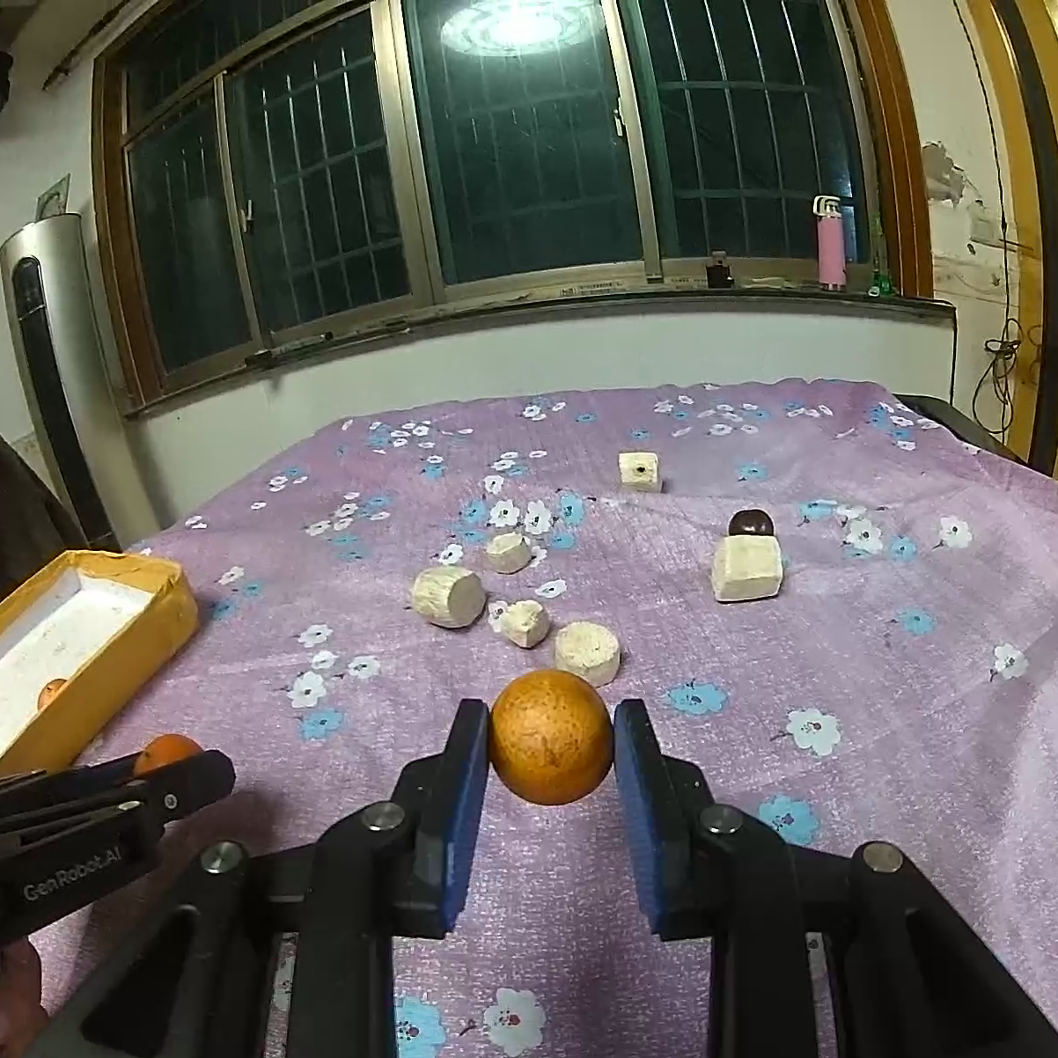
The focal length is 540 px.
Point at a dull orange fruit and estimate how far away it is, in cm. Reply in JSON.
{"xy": [551, 729], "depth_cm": 11.1}
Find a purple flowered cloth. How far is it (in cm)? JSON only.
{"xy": [976, 673], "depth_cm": 18.9}
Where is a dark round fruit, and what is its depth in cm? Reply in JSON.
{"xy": [752, 522], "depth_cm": 30.9}
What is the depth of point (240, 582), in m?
0.369
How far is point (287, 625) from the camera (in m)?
0.311
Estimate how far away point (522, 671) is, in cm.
24.9
